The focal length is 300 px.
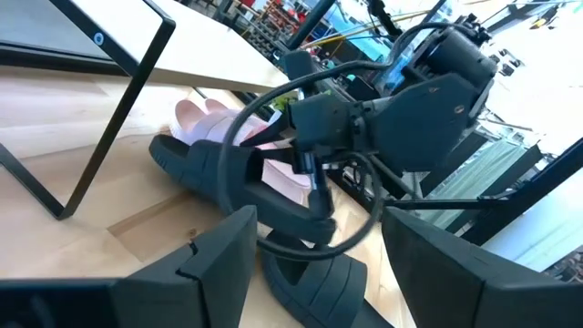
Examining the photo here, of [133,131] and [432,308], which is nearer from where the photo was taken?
[432,308]

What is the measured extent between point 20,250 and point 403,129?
0.296 metres

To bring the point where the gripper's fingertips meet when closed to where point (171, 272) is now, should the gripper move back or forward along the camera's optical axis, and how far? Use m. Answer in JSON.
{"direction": "back", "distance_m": 0.050}

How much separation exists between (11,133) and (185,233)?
0.187 meters

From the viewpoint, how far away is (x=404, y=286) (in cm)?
8.9

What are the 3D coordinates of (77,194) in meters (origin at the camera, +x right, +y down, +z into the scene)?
(-0.167, 0.022, 0.226)

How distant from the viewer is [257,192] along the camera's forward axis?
308 mm

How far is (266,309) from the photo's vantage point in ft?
1.007

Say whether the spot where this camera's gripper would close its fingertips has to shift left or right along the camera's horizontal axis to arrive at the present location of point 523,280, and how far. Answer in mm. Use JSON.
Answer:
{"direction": "right", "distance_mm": 34}

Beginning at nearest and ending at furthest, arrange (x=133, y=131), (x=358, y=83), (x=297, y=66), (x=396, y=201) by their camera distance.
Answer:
(x=297, y=66) → (x=133, y=131) → (x=396, y=201) → (x=358, y=83)

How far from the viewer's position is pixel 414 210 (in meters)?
0.754

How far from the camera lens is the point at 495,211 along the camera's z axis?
66.0 centimetres

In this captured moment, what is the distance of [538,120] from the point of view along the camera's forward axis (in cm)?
340.8

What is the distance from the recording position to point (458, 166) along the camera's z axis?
3.781 meters

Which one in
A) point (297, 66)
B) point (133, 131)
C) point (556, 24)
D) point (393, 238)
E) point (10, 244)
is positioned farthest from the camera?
point (556, 24)

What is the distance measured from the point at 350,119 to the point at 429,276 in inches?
8.28

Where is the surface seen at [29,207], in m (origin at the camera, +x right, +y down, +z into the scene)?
(-0.214, 0.033, 0.236)

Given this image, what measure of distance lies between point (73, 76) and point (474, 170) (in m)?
3.768

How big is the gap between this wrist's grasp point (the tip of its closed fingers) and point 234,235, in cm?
4.0

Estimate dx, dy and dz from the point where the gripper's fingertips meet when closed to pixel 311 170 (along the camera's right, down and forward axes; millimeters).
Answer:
(8, -15, 196)

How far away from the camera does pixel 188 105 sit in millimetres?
469

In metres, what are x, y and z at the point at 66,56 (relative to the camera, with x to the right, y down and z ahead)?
(-0.303, -0.146, 0.388)

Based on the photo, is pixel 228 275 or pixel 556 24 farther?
pixel 556 24

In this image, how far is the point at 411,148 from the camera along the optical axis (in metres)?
0.230

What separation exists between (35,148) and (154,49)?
0.195 metres

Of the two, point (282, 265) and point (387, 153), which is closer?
point (387, 153)

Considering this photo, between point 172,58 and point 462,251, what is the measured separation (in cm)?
24.2
